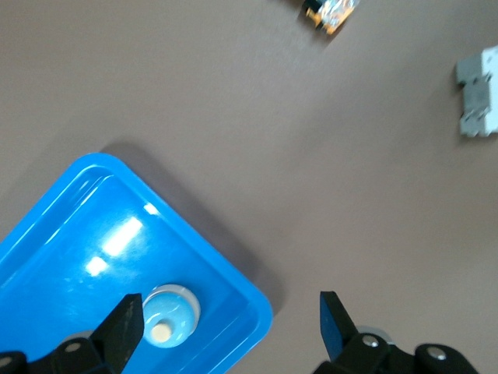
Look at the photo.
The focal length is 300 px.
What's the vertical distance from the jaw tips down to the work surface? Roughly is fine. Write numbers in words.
seventeen centimetres
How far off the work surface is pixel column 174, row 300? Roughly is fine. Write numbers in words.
three centimetres
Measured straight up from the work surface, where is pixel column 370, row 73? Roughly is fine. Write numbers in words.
zero centimetres
